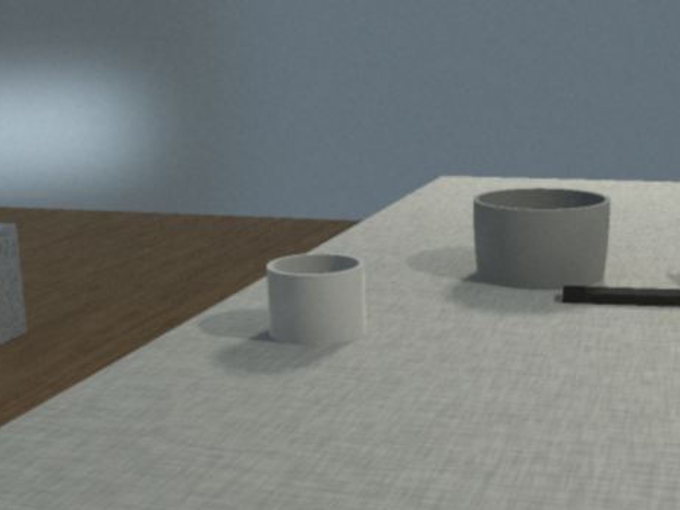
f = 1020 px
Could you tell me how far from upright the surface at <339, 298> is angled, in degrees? 0
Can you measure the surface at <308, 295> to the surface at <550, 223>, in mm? 209
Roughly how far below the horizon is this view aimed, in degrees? 12
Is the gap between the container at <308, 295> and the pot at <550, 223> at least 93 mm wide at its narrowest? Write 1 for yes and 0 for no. 1
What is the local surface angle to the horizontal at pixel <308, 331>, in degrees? 90
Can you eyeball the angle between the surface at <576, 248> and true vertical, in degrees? 3
